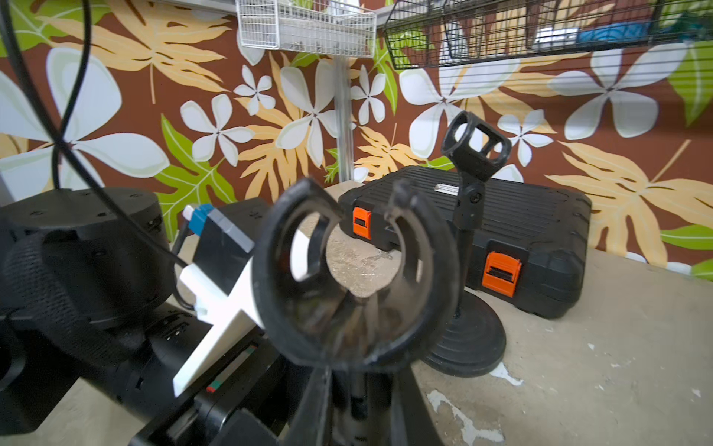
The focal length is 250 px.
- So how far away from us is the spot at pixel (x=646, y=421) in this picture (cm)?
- 20.7 centimeters
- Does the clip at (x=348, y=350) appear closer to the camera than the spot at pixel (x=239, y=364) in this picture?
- Yes
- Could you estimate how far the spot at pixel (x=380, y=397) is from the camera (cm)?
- 6.8 centimeters
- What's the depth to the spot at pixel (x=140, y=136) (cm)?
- 46.9 centimeters
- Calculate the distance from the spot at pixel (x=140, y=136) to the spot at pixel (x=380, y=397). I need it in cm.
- 60.6 centimeters
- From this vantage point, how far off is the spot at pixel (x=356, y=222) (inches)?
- 17.7 inches
